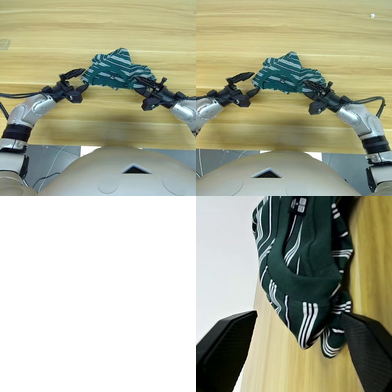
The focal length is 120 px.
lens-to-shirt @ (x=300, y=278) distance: 0.113 m
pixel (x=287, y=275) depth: 0.118 m
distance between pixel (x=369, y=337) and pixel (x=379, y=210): 0.111 m
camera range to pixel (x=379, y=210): 0.110 m
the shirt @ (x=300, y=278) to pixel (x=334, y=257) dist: 0.044 m
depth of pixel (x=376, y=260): 0.103 m
